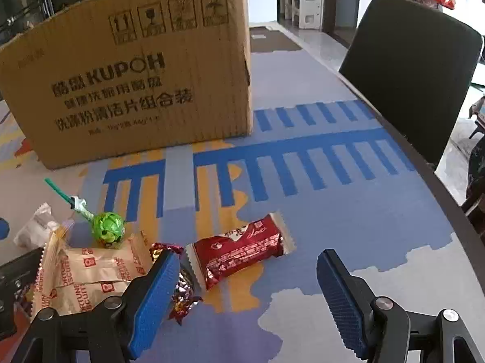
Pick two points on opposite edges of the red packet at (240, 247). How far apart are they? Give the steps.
Real span ≈ 6.1 cm
Edges: (192, 269), (286, 227)
Span in the image = sqrt((286 - 192)^2 + (269 - 227)^2) = 103 px
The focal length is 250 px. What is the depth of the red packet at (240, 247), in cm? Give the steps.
Distance = focal length * real span / span in the image = 250 * 6.1 / 103 = 14.8 cm
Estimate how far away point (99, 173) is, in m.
0.21
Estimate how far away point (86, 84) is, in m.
0.15
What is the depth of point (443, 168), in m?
1.20
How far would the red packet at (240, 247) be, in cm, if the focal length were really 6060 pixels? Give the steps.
Distance = focal length * real span / span in the image = 6060 * 6.1 / 103 = 358.9 cm
